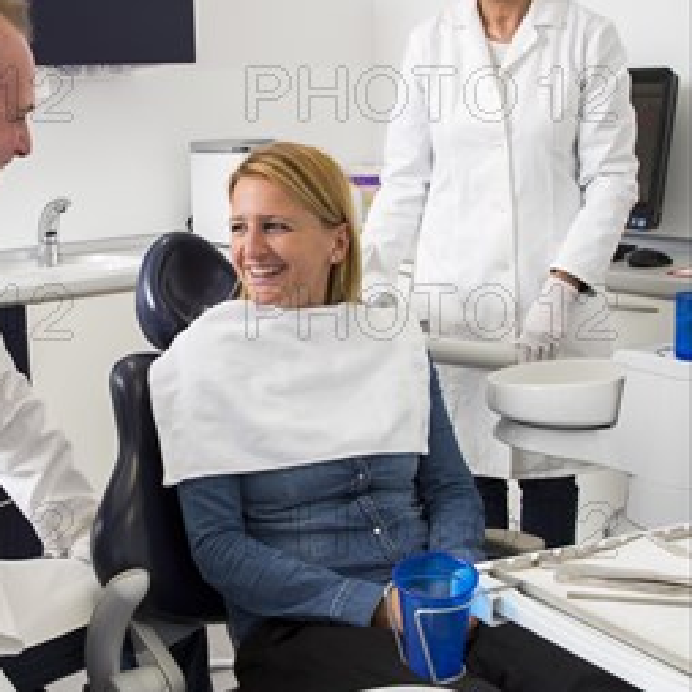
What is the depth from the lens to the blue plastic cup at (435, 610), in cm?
117.1
